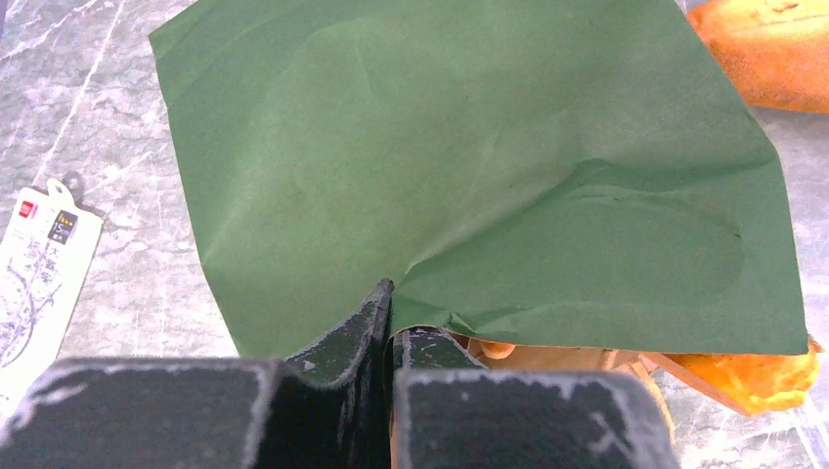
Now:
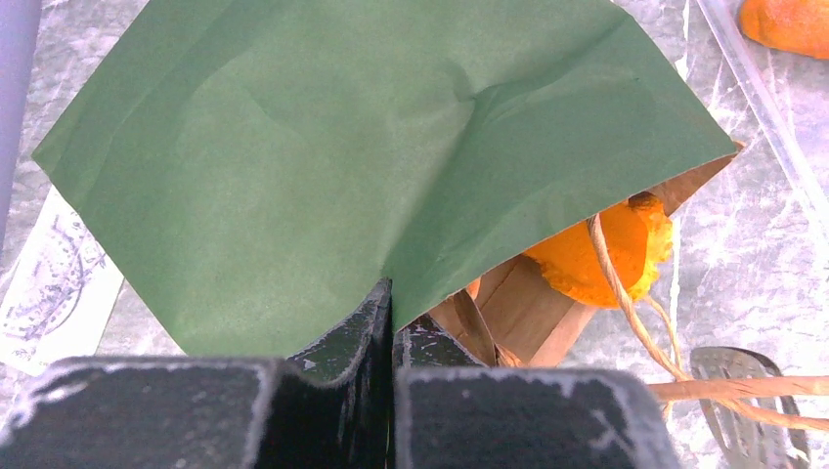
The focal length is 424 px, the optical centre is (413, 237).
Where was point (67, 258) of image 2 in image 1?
[20, 297]
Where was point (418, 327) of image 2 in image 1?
on the gripper
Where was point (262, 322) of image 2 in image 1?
hidden
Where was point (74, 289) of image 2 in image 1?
[26, 327]
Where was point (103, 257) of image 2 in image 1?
[51, 297]
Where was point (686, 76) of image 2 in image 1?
hidden
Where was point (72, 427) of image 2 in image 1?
on the gripper
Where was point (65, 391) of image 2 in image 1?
on the gripper
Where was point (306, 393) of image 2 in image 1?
on the gripper
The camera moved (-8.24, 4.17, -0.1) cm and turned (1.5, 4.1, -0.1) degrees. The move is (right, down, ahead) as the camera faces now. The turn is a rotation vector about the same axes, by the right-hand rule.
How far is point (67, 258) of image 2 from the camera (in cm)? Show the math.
Same point in image 1: (20, 297)
Lens distortion: small
Without the rotation = (20, 297) rotated by (-1.5, -4.1, 0.1) degrees = (-43, 312)
Parallax in x = -43 - 67 = -110 px
Pixels from centre = -43 - 413 = -456 px
Depth = (focal length * move right - pixels from centre * move ahead) / parallax = (424 * (-8.24) - (-456) * (-0.1)) / (-110) = (-3493.76 - 45.6) / (-110) = -3539.36 / (-110) = 32.2 cm
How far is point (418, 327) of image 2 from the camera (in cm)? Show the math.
Same point in image 1: it moves with the camera, so can't triangulate
Estimated depth ≈ 10.0 cm
